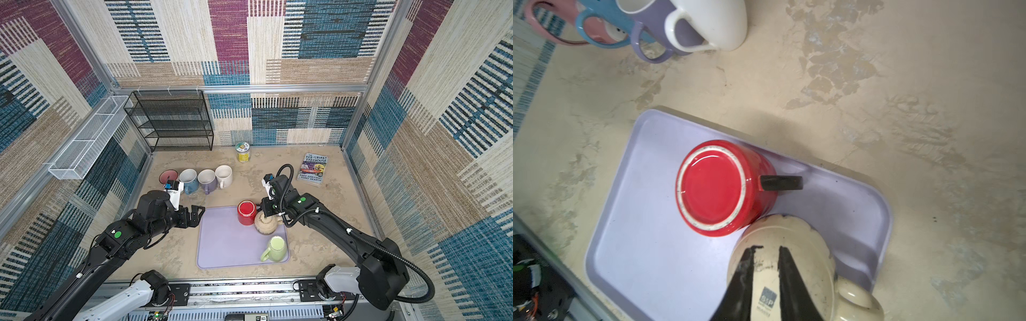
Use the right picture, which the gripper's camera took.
| required lateral move for the lilac tray located at x=638, y=250 | Left |
| the beige mug located at x=807, y=250 fingertip range | 5.9 centimeters |
| fingertip plane to the red mug located at x=718, y=186 | 7.1 centimeters |
| the lilac tray located at x=638, y=250 depth | 27.3 centimeters |
| the red mug located at x=718, y=186 left or right of hand | Left |
